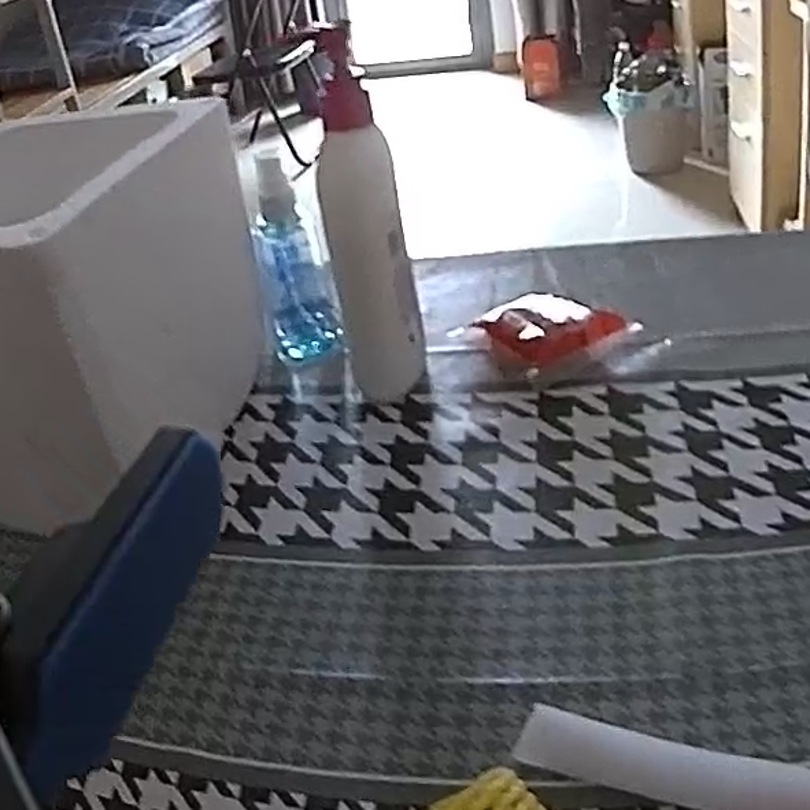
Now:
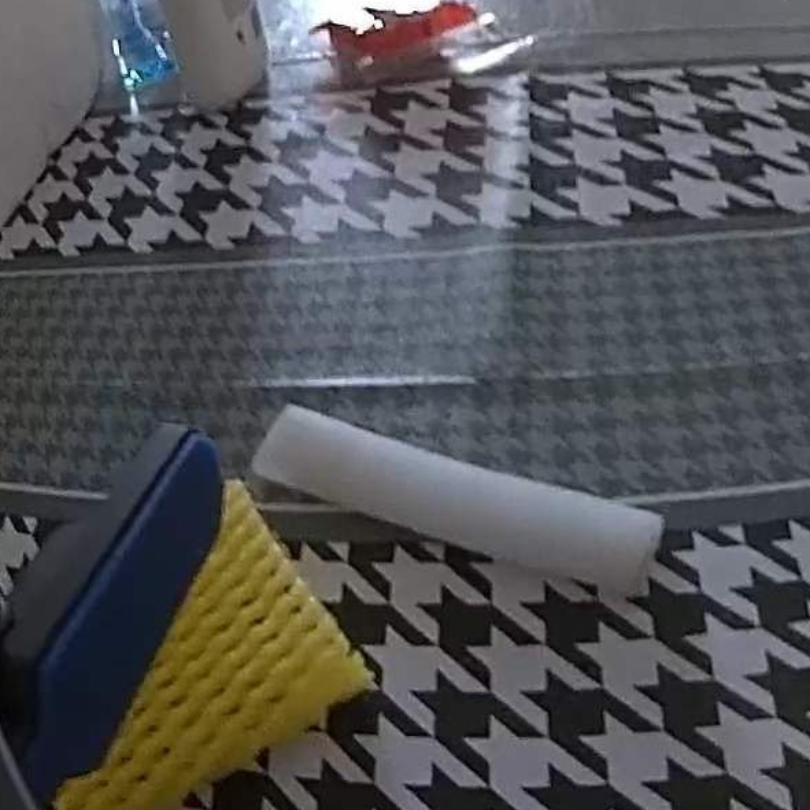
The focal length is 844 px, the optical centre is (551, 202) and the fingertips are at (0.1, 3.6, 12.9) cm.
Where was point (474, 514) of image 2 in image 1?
[698, 783]
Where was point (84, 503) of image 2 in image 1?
[352, 782]
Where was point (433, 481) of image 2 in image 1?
[664, 760]
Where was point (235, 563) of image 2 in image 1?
out of view
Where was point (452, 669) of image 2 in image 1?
out of view
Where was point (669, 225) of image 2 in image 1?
out of view
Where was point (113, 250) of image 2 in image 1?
[318, 543]
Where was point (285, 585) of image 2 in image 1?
out of view
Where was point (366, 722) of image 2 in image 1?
out of view
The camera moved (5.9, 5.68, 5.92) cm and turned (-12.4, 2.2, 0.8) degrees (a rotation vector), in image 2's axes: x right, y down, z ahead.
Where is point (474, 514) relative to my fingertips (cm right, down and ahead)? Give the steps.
Match in image 1: (698, 783)
Lens distortion: too large to triangulate
Estimated depth ≈ 19.0 cm
Right of the camera ≈ -1.8 cm
Down from the camera ≈ 7.4 cm
From the fingertips = (right, down, depth) - fingertips = (-1.8, 7.4, 19.0) - (0.1, 3.6, 12.9) = (-1.9, 3.8, 6.1) cm
Would the fingertips close on that exact spot? no
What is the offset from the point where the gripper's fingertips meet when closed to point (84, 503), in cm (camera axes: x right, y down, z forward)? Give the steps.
Match in image 1: (352, 782)
Lens distortion: too large to triangulate
Estimated depth ≈ 20.3 cm
Right of the camera ≈ -13.4 cm
Down from the camera ≈ 8.6 cm
From the fingertips = (right, down, depth) - fingertips = (-13.4, 8.6, 20.3) - (0.1, 3.6, 12.9) = (-13.5, 5.0, 7.4) cm
Would the fingertips close on that exact spot? no
